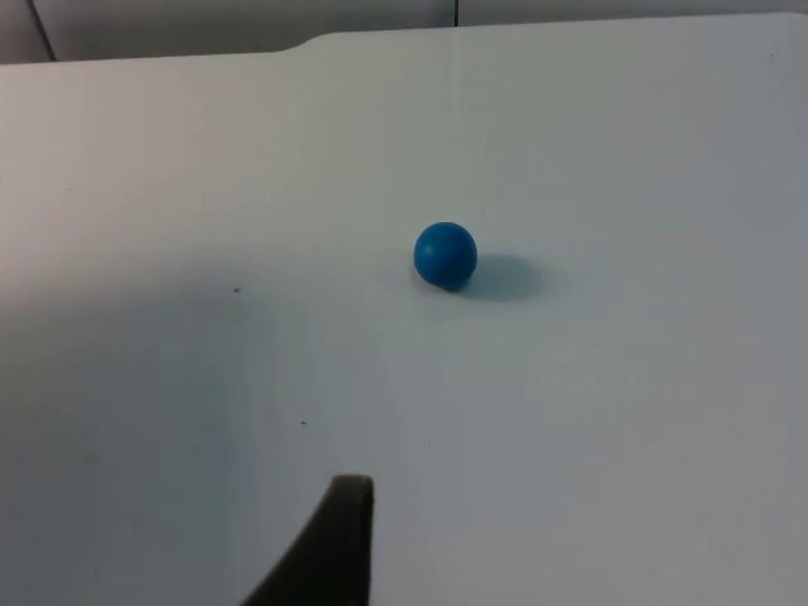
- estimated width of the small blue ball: 41mm
